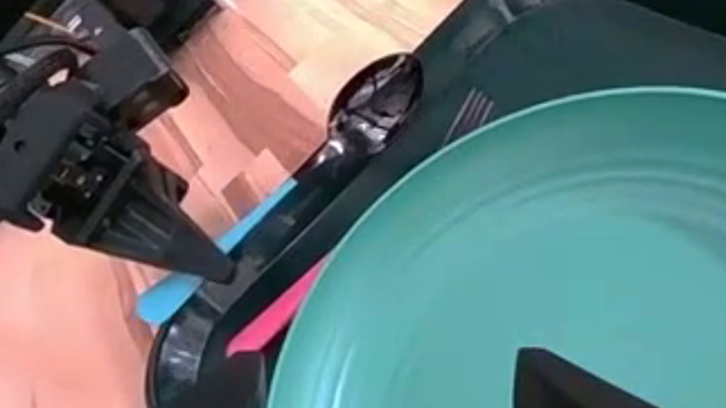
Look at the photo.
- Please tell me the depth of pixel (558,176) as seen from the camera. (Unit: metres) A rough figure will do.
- About 0.33 metres from the camera.
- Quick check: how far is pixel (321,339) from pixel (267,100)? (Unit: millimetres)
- It comes to 252 millimetres.
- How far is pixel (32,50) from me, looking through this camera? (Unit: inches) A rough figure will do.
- Roughly 15 inches from the viewpoint.
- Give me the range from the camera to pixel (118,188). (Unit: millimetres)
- Approximately 346 millimetres.
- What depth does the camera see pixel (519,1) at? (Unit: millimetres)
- Pixel (519,1) sits about 430 millimetres away.
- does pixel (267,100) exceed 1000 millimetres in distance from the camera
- No.
